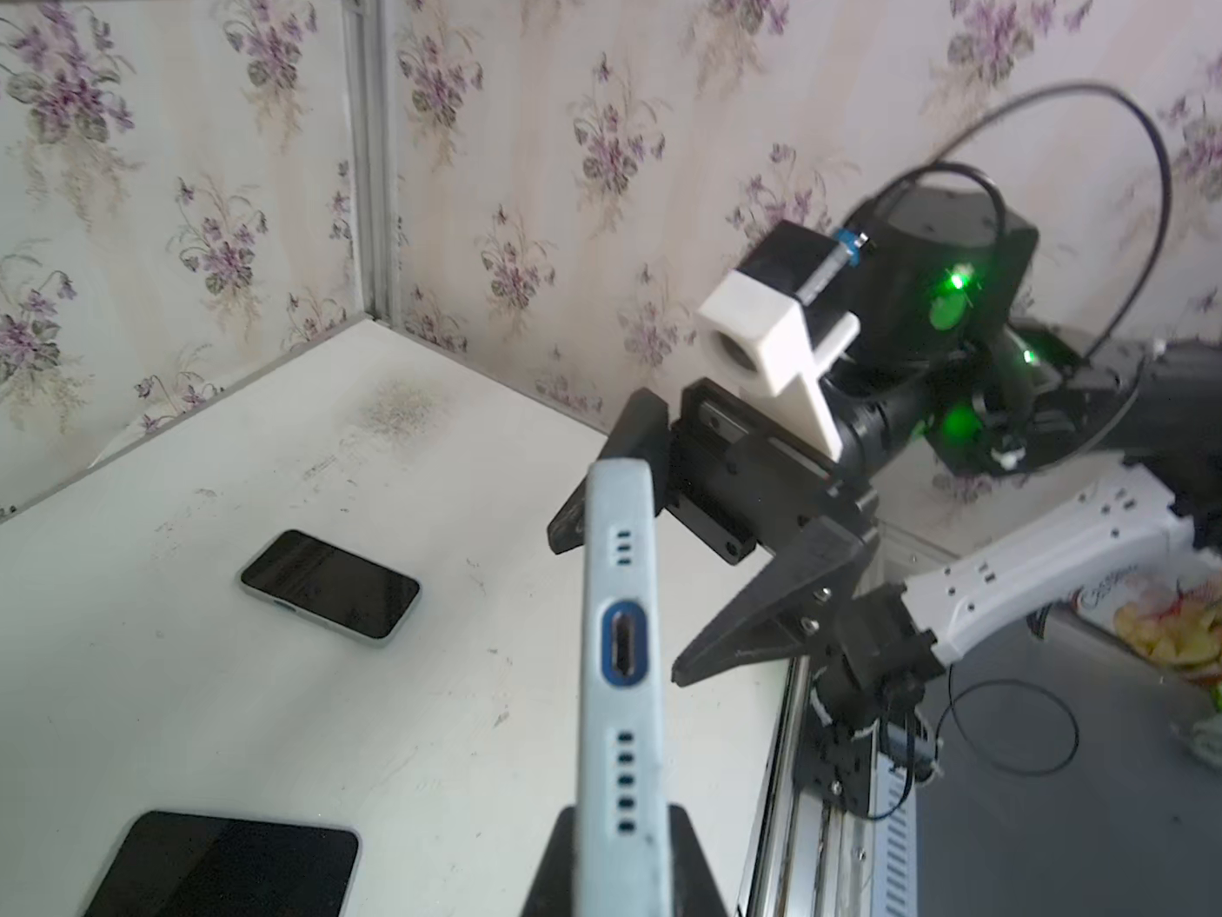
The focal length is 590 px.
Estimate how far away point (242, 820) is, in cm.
40.8
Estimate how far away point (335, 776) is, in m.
0.449
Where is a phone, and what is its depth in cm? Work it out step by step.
Pixel: (303, 574)
Opposite edges: (258, 555), (404, 616)
Size in pixels = √((404 - 258)² + (616 - 555)²) = 158 px
Real size ≈ 14.8 cm
Depth = focal length × real size / size in pixels = 590 × 14.8 / 158 = 55.3 cm
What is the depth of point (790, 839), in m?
0.507
